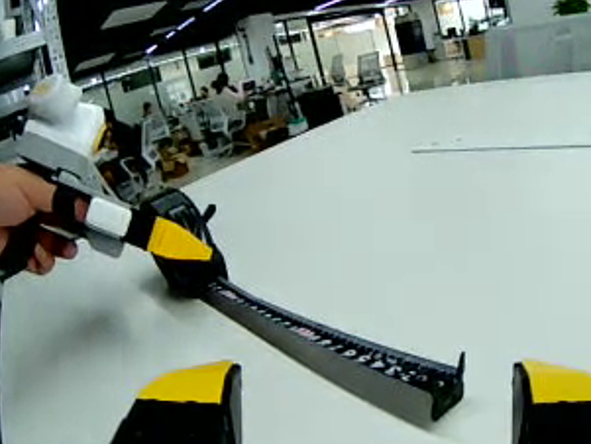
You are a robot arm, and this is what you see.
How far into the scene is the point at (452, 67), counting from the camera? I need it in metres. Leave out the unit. 4.385
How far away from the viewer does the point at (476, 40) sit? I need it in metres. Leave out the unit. 4.275
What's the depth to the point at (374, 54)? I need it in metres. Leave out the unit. 4.562
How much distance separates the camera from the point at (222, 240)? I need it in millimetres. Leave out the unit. 455
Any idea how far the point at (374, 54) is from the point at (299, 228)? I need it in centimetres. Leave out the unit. 467.8
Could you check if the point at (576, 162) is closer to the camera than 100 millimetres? No
